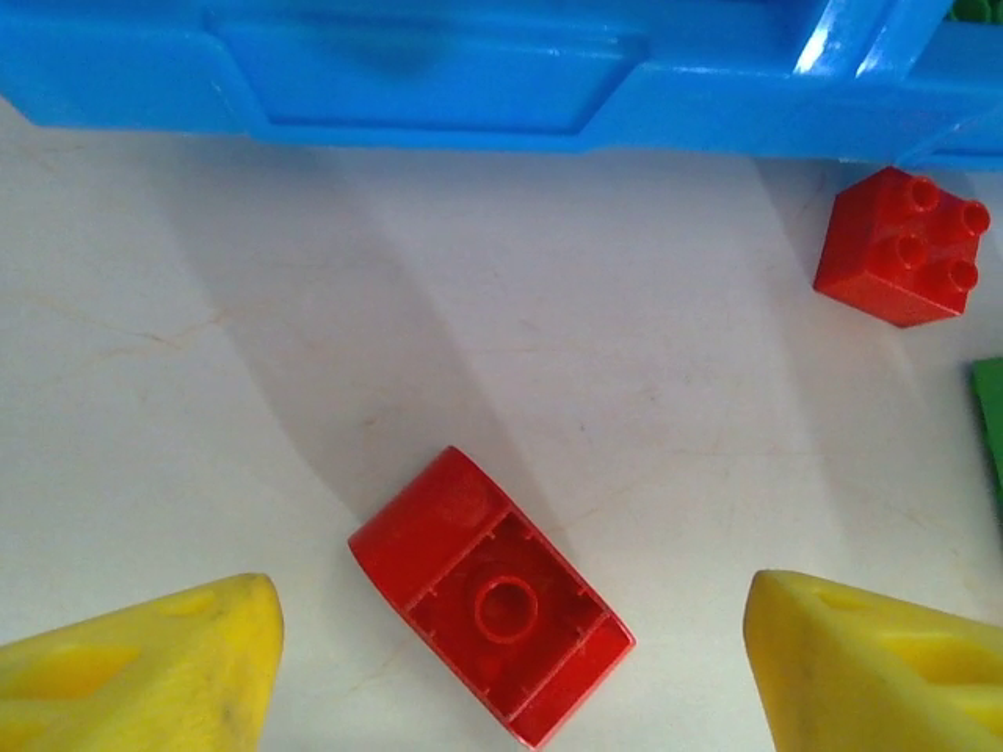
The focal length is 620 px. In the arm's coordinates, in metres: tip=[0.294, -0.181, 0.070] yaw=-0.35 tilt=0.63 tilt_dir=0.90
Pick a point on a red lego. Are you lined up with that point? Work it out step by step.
Red lego: at (450, 552)
Spot straight below the gripper: (475, 569)
Error right in the image ≈ -0.005 m
Error up in the image ≈ 0.003 m
Image right, in the arm's axes = (cos(yaw), sin(yaw)) = (cos(-0.35), sin(-0.35)) = (0.939, -0.343)
Image up, in the arm's axes = (-sin(yaw), cos(yaw)) = (0.343, 0.939)
Move = error right × image right + error up × image up = -0.005 × (0.939, -0.343) + 0.003 × (0.343, 0.939) = (-0.004, 0.005) m
Target = tip + move = (0.294, -0.181) + (-0.004, 0.005) = (0.290, -0.176) m
Distance to move = √((-0.004)² + 0.005²) = 0.006 m
Lined up (within 0.02 m)? 0.006 < 0.02, so yes
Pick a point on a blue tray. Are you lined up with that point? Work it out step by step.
Blue tray: at (848, 79)
Spot straight below the gripper: (475, 569)
Error right in the image ≈ 0.065 m
Error up in the image ≈ 0.093 m
Image right, in the arm's axes = (cos(yaw), sin(yaw)) = (cos(-0.35), sin(-0.35)) = (0.939, -0.343)
Image up, in the arm's axes = (-sin(yaw), cos(yaw)) = (0.343, 0.939)
Move = error right × image right + error up × image up = 0.065 × (0.939, -0.343) + 0.093 × (0.343, 0.939) = (0.093, 0.065) m
Target = tip + move = (0.294, -0.181) + (0.093, 0.065) = (0.387, -0.116) m
Distance to move = √(0.093² + 0.065²) = 0.113 m
Lined up (within 0.02 m)? 0.113 ≥ 0.02, so no
